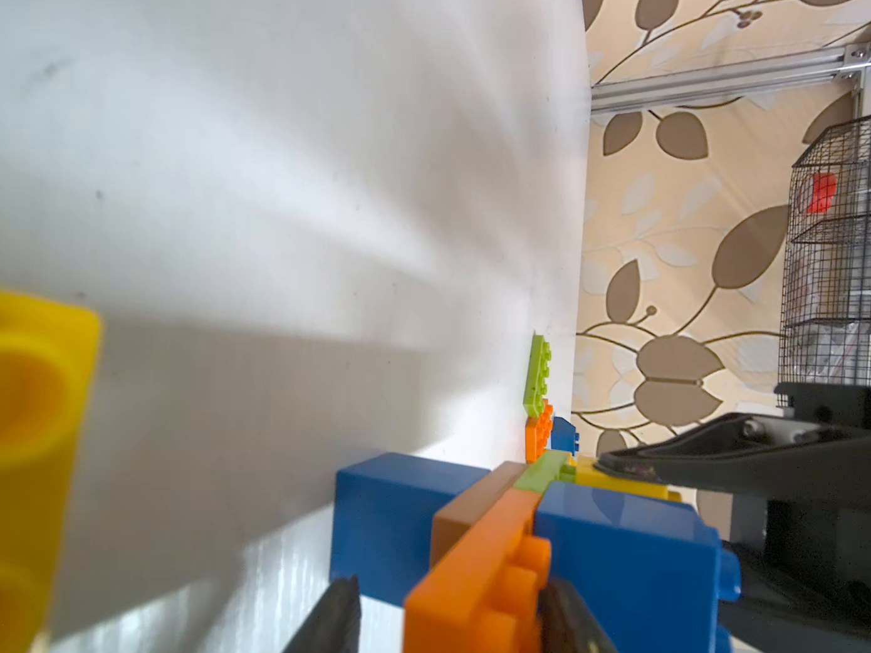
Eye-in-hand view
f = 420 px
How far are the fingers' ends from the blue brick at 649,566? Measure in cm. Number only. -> 4.4
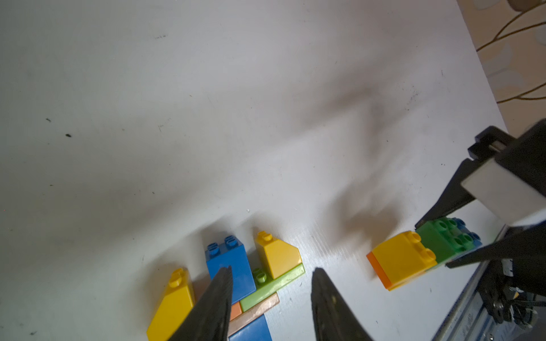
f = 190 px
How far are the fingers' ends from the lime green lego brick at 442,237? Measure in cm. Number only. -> 19.6
